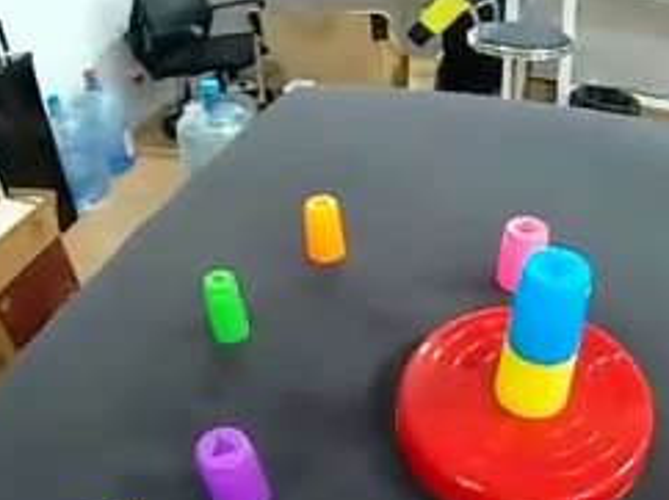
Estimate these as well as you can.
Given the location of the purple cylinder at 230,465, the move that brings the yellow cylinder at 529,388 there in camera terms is 0.18 m to the left, 0.04 m down and 0.04 m back.
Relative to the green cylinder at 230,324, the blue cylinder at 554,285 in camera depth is closer.
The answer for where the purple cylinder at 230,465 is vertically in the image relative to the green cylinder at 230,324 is down.
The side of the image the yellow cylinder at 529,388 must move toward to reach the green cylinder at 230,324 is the left.
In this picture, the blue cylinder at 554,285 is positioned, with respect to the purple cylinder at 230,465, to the right.
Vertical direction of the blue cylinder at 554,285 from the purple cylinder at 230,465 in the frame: up
